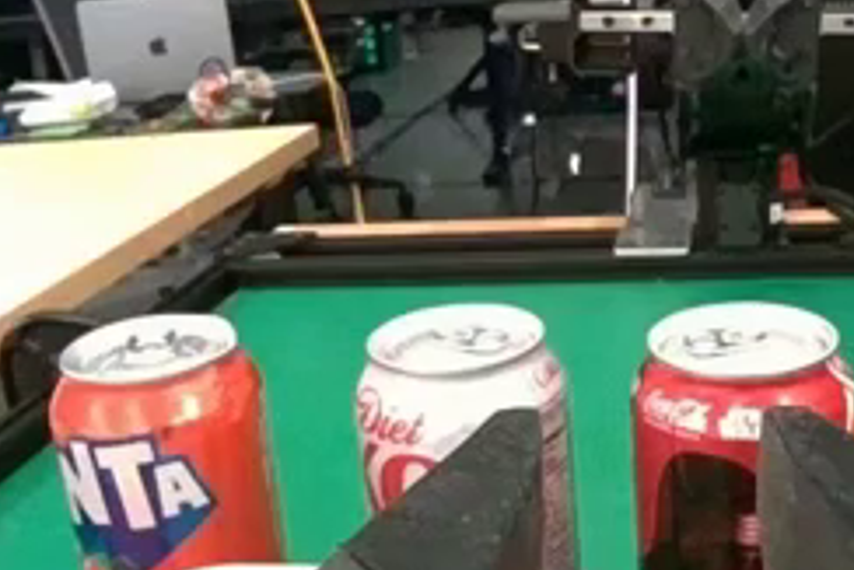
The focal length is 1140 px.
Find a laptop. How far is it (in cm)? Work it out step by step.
Position in the image: (155, 33)
Edge pixels: (87, 55), (228, 32)
Size in the image = sqrt((228 - 87)**2 + (55 - 32)**2) = 143 px
Physical size ~ 29.7 cm
Depth = focal length * physical size / size in the image = 1140 * 29.7 / 143 = 236.8 cm
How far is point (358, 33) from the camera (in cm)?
376.5
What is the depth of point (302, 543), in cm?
47.9
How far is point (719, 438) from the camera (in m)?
0.303
